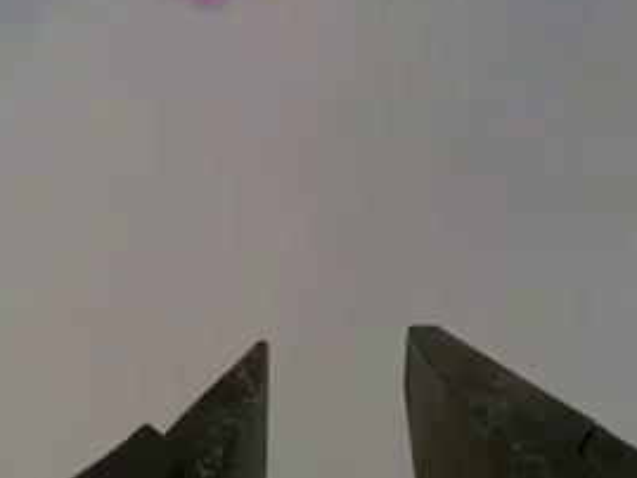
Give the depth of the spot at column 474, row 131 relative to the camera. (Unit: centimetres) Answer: 30.5
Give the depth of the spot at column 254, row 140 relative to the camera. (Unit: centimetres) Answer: 29.8
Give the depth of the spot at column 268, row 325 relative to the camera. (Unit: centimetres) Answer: 28.1
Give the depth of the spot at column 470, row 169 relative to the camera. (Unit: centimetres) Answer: 30.2
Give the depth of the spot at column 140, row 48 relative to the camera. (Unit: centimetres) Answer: 30.4
